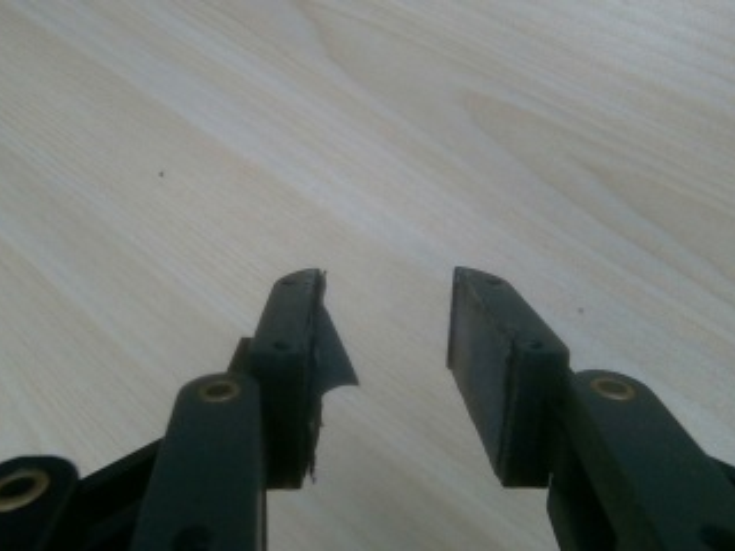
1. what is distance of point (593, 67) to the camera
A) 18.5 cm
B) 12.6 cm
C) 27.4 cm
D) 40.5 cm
A
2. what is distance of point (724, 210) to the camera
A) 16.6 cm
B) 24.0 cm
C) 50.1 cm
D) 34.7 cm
A
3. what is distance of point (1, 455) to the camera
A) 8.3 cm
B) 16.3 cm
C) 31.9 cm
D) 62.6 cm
B
